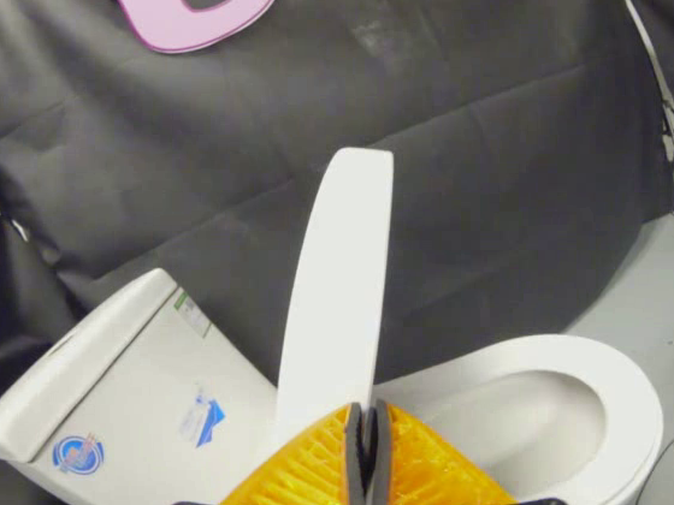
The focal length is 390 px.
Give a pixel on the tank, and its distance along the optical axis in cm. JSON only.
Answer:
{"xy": [124, 397], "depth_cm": 30.3}

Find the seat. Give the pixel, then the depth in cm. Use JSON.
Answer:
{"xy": [630, 409], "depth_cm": 25.7}

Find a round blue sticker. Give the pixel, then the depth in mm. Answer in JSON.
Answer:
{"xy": [80, 453], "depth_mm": 221}

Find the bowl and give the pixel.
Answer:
[533, 427]

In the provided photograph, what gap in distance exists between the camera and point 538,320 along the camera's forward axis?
2.707 feet

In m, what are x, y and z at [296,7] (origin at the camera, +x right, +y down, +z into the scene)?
(-0.081, -0.477, 0.548)

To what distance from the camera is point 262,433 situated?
0.437m

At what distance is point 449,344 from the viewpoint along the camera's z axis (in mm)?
797

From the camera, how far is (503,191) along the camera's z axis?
70.2 cm

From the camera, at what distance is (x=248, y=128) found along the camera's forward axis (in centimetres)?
61.3

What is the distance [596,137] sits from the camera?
0.701 meters

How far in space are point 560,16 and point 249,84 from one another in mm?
670

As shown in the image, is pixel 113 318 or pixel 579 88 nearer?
pixel 113 318

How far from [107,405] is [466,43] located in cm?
80.2

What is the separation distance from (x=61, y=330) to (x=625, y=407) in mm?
738

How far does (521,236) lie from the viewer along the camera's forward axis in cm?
74.0

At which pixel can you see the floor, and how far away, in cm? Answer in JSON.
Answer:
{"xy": [666, 301], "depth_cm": 71.0}

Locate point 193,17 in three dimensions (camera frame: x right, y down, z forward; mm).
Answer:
(-260, -461, 531)

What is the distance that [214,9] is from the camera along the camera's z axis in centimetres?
52.9

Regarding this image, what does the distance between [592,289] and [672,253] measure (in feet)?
1.086

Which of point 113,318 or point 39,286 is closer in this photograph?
point 113,318

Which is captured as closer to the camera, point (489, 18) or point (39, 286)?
point (39, 286)

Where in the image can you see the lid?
(341, 275)
